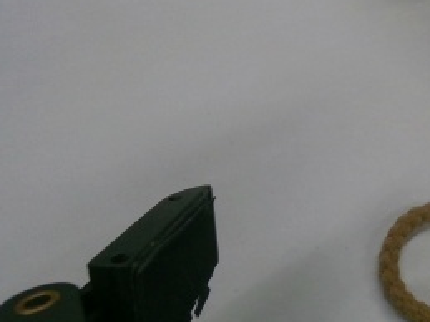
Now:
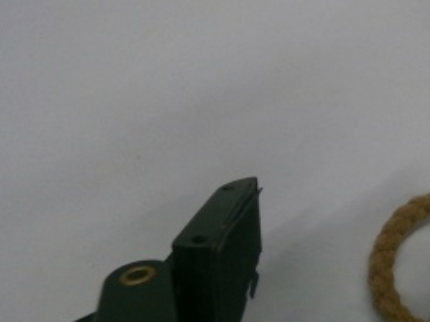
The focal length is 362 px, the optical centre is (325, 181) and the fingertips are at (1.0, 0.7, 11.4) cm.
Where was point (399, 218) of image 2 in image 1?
[401, 224]
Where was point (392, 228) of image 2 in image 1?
[396, 232]
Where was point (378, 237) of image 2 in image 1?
[386, 239]
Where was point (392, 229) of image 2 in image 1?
[396, 233]
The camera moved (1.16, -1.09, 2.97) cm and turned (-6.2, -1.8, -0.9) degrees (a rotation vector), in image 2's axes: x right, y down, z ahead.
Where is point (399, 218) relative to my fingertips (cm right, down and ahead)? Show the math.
Same point in image 1: (401, 224)
Lens distortion: small
Without the rotation = (401, 224) rotated by (6.2, 1.8, 0.9) degrees = (412, 186)
Shift in y = 186 − 218 = -32 px
Pixels from centre = 186 − 181 = 5 px
Depth = (focal length × move down − pixels from centre × move ahead) ÷ shift = (362 × (-1.09) − 5 × 2.97) ÷ (-32) = (-394.58 − 14.85) ÷ (-32) = -409.43 ÷ (-32) = 12.8 cm
Right of the camera = (x − centre x) × depth ÷ focal length = (399 − 325) × 12.8 ÷ 362 = 2.6 cm
Down from the camera = (y − centre y) × depth ÷ focal length = (218 − 181) × 12.8 ÷ 362 = 1.3 cm
From the fingertips = (right, down, depth) − fingertips = (2.6, 1.3, 12.8) − (1.0, 0.7, 11.4) = (1.6, 0.6, 1.4) cm
Between the fingers? maybe
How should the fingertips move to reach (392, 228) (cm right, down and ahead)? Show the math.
Same point in image 1: (396, 232)
Lens distortion: small
Without the rotation = (396, 232) rotated by (6.2, 1.8, 0.9) degrees = (407, 194)
Shift in y = 194 − 228 = -34 px
Pixels from centre = 194 − 181 = 13 px
Depth = (focal length × move down − pixels from centre × move ahead) ÷ shift = (362 × (-1.09) − 13 × 2.97) ÷ (-34) = (-394.58 − 38.61) ÷ (-34) = -433.19 ÷ (-34) = 12.7 cm
Right of the camera = (x − centre x) × depth ÷ focal length = (392 − 325) × 12.7 ÷ 362 = 2.4 cm
Down from the camera = (y − centre y) × depth ÷ focal length = (228 − 181) × 12.7 ÷ 362 = 1.6 cm
From the fingertips = (right, down, depth) − fingertips = (2.4, 1.6, 12.7) − (1.0, 0.7, 11.4) = (1.4, 0.9, 1.3) cm
Between the fingers? maybe
